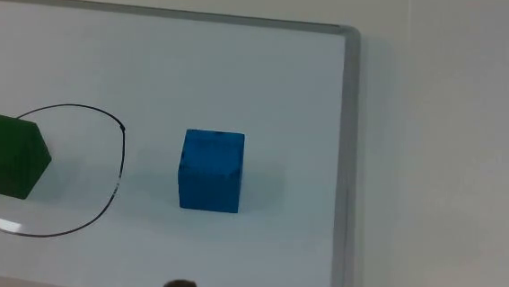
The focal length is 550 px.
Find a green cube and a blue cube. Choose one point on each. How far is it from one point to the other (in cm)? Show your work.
Green cube: at (3, 156), depth ≈ 44.8 cm
Blue cube: at (210, 170), depth ≈ 43.5 cm
Difference in the image plane ≈ 16.9 cm
Depth difference = 44.8 − 43.5 = 1.3 cm
Straight-line distance = √(difference in the image plane² + depth difference²) = √(16.9² + 1.3²) = 16.9 cm
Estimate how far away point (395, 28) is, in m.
0.65
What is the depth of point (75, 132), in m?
0.54
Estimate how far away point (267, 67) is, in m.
0.60
